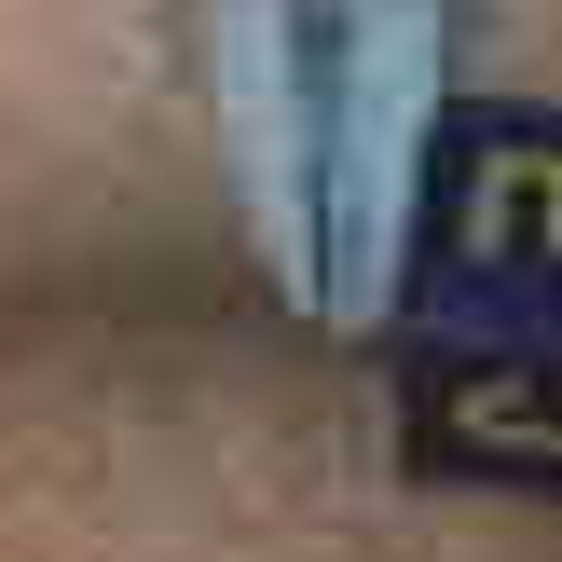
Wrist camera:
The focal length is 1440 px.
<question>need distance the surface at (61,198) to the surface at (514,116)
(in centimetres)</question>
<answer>About 7.9 cm</answer>
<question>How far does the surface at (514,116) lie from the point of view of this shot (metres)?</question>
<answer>About 0.156 m</answer>
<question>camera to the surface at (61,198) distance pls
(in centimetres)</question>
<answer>About 21.1 cm</answer>
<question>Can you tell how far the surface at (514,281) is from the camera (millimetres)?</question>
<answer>About 152 mm</answer>
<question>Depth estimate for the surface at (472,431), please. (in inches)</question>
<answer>About 6.8 in</answer>
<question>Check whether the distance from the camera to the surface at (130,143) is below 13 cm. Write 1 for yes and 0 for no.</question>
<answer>0</answer>
